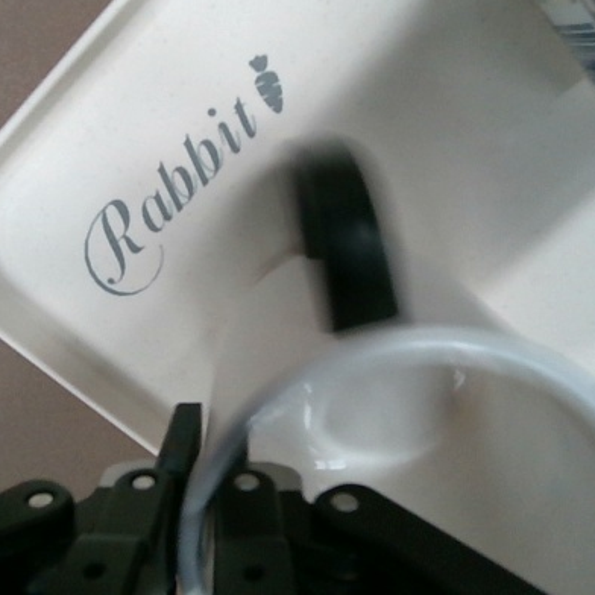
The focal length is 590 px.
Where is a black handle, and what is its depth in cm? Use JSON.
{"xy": [343, 239], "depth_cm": 11.8}
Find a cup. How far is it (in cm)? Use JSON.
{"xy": [471, 460], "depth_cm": 18.4}
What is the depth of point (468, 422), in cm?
19.2
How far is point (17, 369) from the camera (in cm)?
20.1
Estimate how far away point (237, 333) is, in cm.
16.9
